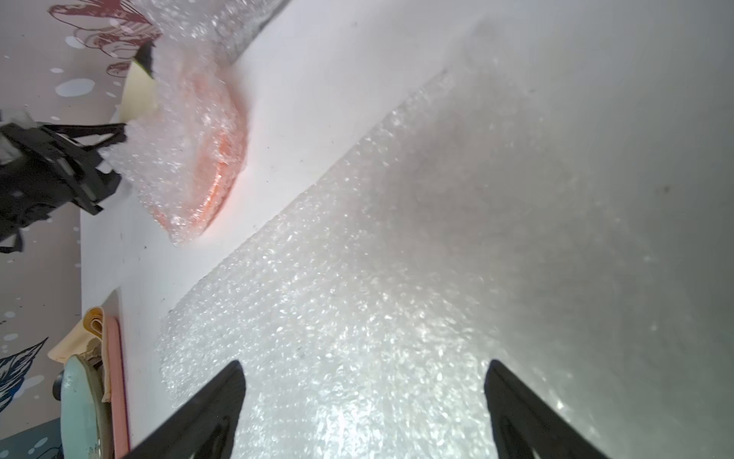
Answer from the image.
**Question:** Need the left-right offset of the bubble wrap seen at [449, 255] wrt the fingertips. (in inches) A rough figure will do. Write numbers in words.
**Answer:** Right by two inches

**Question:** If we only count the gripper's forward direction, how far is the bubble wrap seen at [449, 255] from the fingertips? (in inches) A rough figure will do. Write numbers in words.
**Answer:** Two inches

